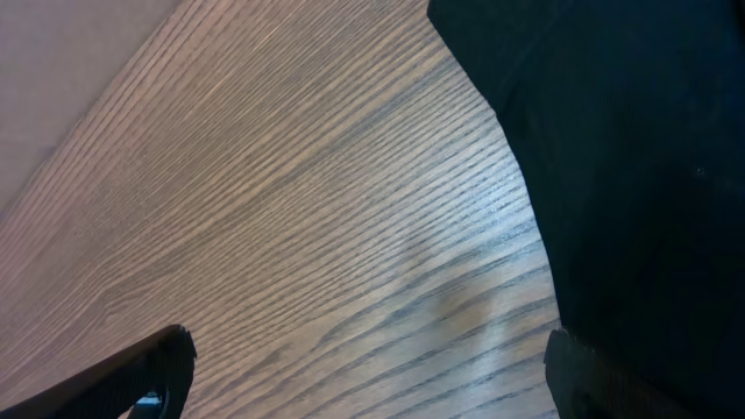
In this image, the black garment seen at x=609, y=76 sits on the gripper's right.
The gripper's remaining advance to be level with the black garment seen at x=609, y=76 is 8.4 centimeters.
